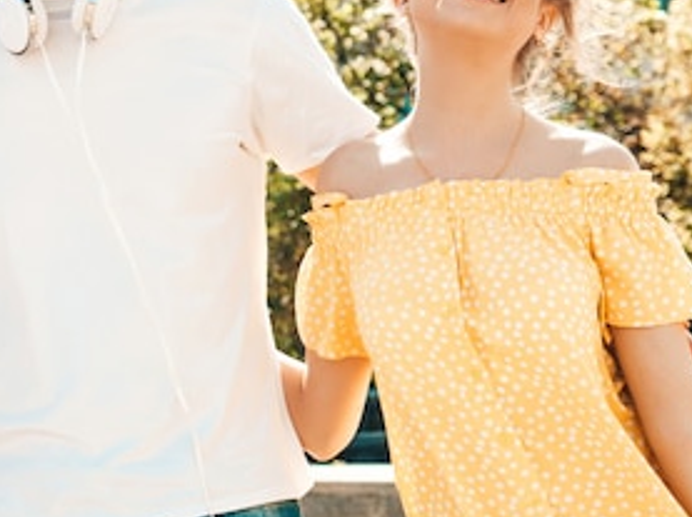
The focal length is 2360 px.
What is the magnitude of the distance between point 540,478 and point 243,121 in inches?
31.9

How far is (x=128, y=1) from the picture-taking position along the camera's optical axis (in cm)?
395

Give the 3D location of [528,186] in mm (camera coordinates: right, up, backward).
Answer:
(284, 113, -3715)

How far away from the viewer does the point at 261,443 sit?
3.83 metres

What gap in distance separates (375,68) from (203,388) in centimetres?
2571

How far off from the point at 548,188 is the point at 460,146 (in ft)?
0.63

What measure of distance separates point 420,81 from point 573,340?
0.59 meters

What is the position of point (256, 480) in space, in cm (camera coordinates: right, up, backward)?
(-14, -36, -379)

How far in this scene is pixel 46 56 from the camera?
3.90 m

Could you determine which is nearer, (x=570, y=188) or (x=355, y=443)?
(x=570, y=188)

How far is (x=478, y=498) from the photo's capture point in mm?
3615

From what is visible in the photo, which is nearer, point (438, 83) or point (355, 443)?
point (438, 83)

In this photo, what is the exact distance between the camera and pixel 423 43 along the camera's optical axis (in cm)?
397

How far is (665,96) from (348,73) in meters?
4.00

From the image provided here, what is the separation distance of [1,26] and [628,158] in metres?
1.04

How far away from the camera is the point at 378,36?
1203 inches

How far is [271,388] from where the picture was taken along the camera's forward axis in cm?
391

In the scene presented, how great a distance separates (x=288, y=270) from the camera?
2841cm

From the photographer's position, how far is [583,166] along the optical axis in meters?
3.75

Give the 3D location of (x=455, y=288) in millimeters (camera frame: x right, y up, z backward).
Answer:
(169, -46, -3668)
